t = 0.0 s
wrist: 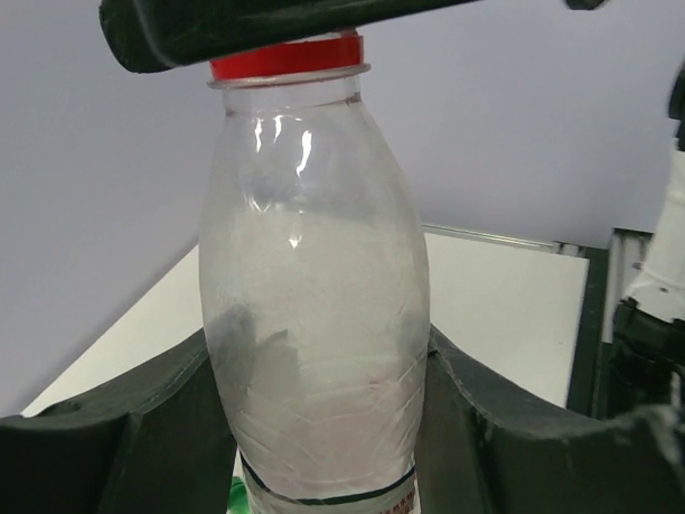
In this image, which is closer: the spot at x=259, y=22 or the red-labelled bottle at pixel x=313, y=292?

spot at x=259, y=22

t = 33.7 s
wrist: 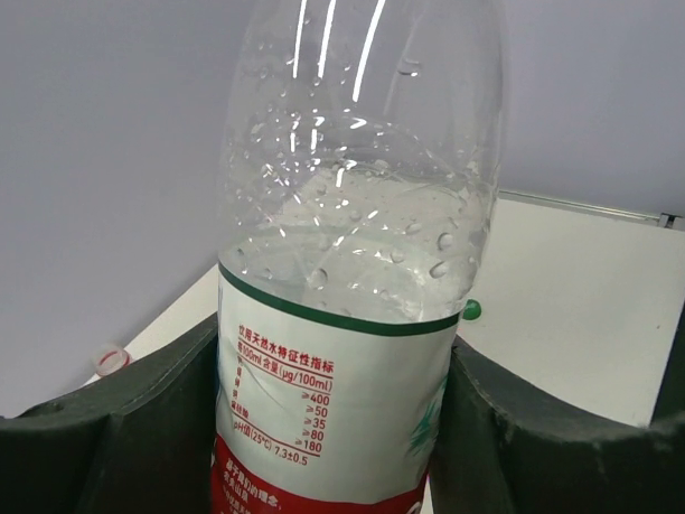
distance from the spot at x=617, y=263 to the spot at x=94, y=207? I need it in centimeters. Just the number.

74.7

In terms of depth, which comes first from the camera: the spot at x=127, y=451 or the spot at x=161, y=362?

spot at x=127, y=451

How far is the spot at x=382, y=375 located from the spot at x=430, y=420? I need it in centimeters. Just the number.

2.4

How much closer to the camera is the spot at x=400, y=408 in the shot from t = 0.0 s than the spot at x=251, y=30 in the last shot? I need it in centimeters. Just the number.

70.6

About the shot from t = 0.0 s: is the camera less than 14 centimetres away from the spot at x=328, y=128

Yes

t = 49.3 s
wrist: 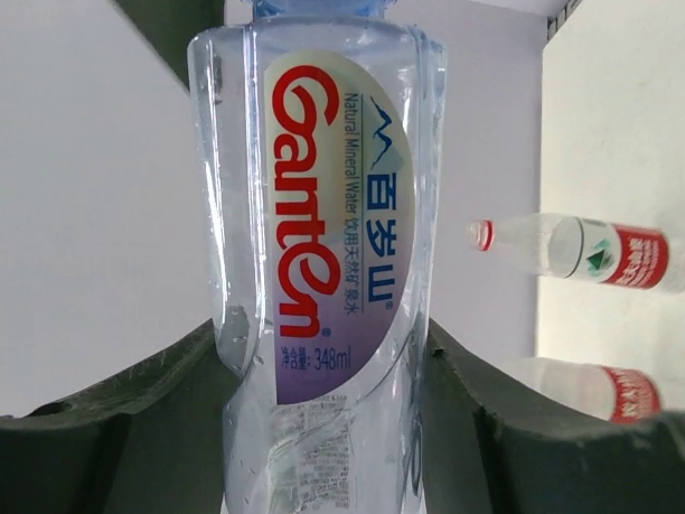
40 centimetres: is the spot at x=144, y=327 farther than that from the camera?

Yes

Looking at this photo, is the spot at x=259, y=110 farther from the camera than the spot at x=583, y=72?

No

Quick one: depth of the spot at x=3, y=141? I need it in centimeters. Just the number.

74.9

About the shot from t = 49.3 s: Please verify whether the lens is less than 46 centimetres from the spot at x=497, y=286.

No

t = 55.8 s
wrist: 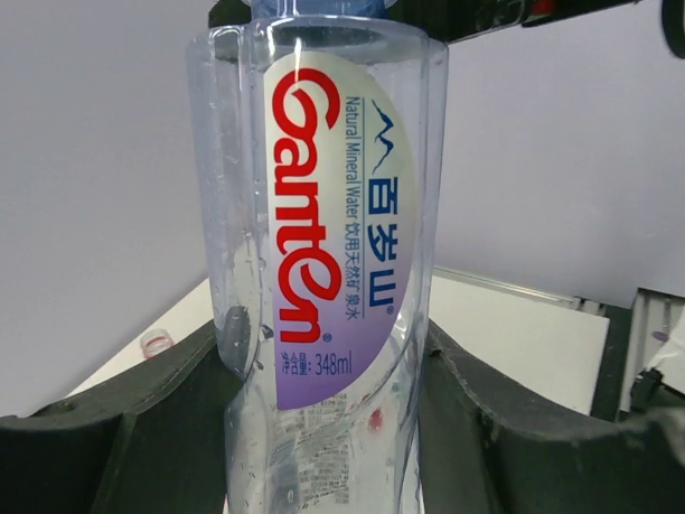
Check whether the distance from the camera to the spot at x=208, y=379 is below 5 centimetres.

No

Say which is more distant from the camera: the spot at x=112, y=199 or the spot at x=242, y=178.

spot at x=112, y=199

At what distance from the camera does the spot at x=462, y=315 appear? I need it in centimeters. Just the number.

80.2

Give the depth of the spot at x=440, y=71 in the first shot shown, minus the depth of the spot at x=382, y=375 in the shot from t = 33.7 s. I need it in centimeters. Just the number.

70.8

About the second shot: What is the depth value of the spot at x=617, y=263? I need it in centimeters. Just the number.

68.1

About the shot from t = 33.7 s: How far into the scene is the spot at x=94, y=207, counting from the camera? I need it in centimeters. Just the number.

68.7

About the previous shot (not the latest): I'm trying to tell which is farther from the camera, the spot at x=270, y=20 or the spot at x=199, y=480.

spot at x=199, y=480

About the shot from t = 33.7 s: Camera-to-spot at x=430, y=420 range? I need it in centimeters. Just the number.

9.8

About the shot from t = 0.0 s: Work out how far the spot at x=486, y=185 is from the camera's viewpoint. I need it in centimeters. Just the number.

87.3

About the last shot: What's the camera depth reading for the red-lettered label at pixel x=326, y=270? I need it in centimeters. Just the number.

8.5

